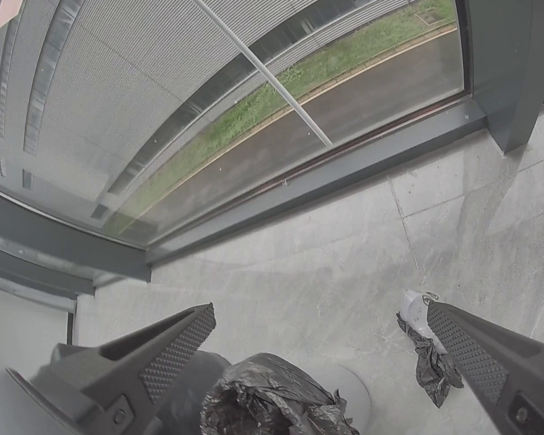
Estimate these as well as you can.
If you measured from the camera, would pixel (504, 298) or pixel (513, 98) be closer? That's pixel (513, 98).
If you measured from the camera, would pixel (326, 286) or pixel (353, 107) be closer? That's pixel (353, 107).
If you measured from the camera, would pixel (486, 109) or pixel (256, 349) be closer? That's pixel (486, 109).
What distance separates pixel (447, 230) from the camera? Approximately 0.360 m.
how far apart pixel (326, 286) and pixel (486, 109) About 0.516 m, straight-line.
